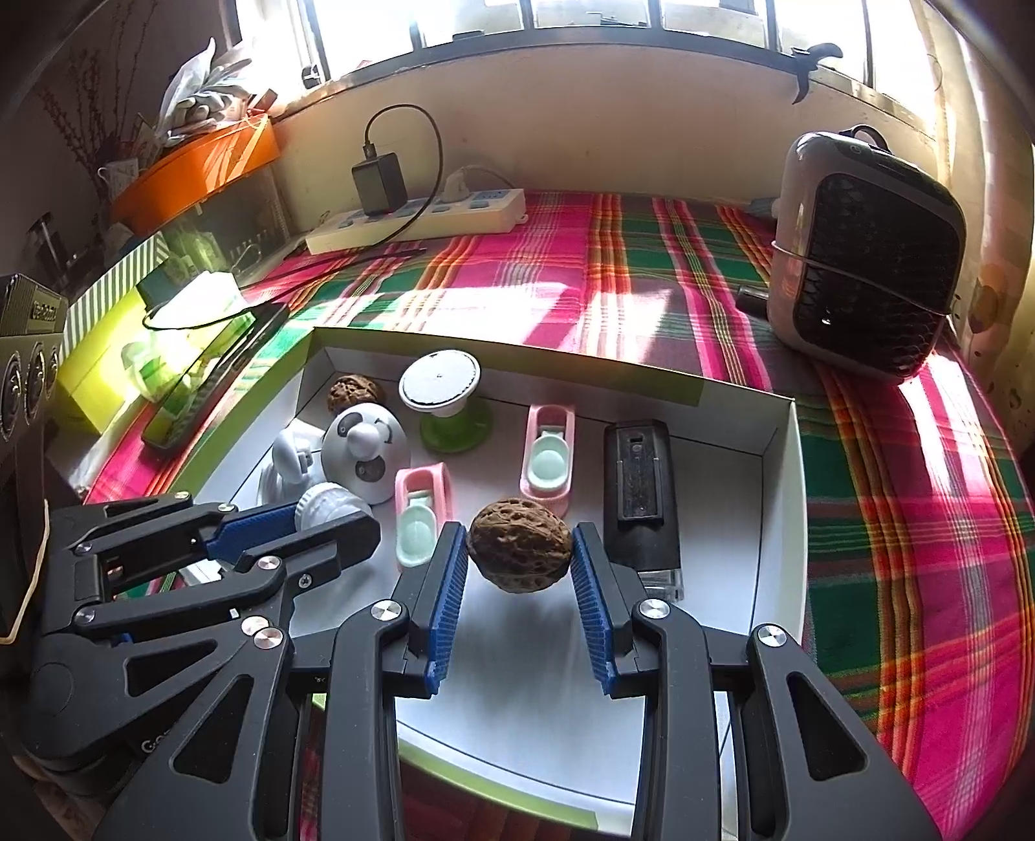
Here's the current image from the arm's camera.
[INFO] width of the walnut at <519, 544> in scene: 3.1 cm
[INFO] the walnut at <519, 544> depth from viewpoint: 10.5 cm
